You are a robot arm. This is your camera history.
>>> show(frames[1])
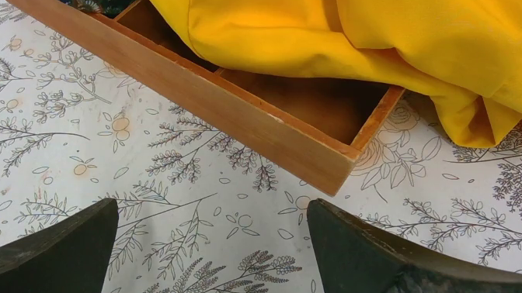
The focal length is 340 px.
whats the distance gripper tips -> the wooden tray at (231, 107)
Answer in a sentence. Distance is 70 mm.
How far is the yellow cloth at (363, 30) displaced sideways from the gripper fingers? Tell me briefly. For the yellow cloth at (363, 30): 72 mm right.
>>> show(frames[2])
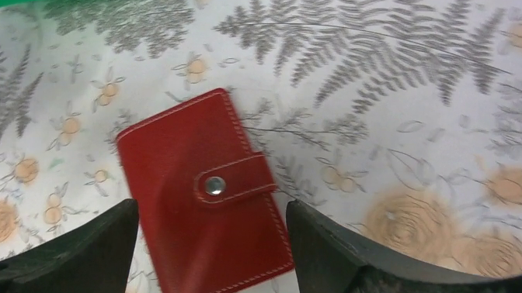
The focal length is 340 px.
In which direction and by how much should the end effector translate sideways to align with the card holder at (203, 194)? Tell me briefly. Around 4 mm left.
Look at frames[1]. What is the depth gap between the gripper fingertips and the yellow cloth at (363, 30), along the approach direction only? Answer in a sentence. The yellow cloth at (363, 30) is 70 mm ahead.
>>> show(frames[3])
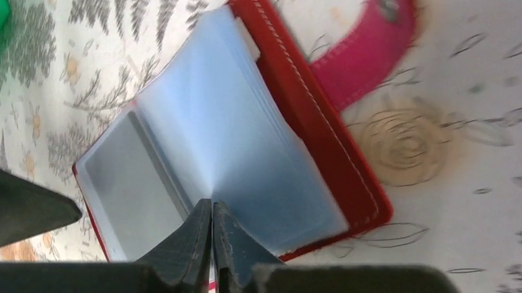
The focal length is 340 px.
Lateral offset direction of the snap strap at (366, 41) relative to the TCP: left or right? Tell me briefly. Right for the snap strap at (366, 41).
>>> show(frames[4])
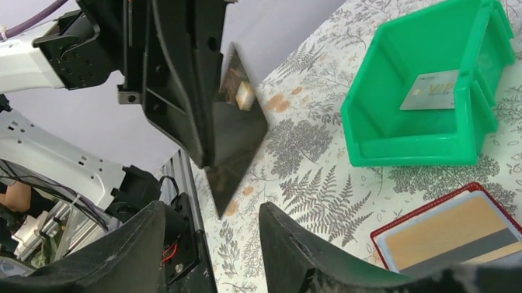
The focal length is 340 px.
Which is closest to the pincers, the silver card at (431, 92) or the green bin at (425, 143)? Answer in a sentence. My pick is the green bin.
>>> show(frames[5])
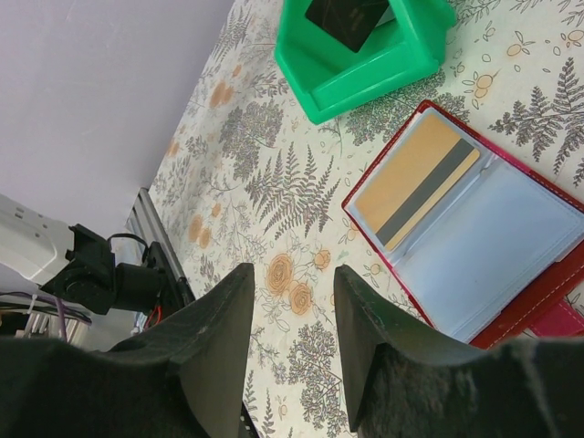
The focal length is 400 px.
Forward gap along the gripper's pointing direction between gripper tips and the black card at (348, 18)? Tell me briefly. 259 mm ahead.
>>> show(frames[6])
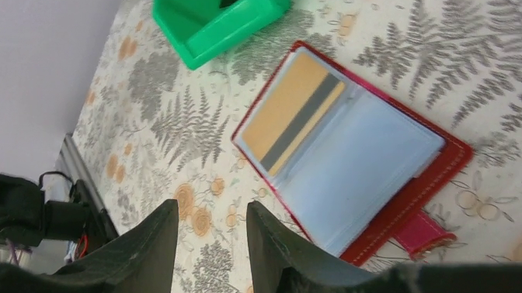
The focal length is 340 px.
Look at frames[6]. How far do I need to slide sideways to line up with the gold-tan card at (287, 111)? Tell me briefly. Probably 57 mm right.
